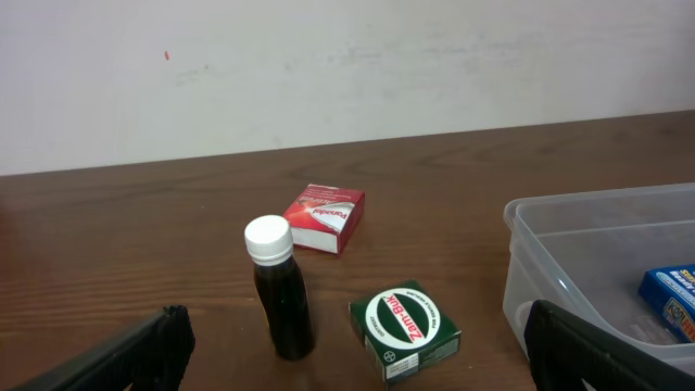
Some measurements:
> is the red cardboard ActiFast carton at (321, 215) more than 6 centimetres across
yes
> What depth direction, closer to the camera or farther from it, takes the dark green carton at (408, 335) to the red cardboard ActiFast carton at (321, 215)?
farther
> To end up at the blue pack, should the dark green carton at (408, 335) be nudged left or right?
right
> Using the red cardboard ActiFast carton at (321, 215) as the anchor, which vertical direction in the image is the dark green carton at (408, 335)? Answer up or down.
down
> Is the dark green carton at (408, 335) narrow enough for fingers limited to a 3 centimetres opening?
no
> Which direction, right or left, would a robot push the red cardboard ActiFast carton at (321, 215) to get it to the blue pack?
right
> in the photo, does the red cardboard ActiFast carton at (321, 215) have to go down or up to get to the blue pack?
down
